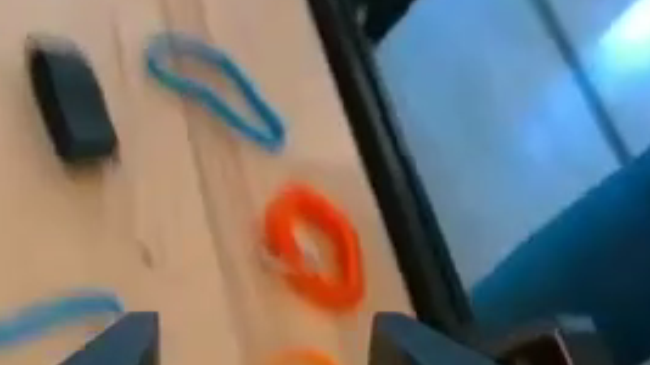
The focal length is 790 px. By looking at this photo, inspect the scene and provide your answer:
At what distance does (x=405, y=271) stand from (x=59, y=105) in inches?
6.85

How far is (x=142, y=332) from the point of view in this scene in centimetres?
9.4

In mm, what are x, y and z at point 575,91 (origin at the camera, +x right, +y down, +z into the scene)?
(652, -241, 2257)

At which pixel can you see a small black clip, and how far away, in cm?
(71,100), 30.0 cm

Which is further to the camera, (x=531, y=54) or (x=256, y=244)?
(x=531, y=54)

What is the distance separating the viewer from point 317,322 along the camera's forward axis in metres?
0.33

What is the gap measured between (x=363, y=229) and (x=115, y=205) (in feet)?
0.39

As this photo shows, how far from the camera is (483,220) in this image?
1757mm

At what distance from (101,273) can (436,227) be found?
17.5 cm

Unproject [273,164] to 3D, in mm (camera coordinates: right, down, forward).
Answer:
(-25, -8, 362)

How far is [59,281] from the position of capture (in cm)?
27.1

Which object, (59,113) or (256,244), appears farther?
(256,244)

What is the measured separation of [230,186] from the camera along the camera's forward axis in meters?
0.34

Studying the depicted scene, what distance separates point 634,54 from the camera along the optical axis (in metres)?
2.48

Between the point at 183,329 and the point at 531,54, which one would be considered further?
the point at 531,54

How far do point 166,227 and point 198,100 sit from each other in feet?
0.24

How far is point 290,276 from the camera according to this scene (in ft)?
1.08

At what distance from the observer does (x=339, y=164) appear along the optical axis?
385 millimetres
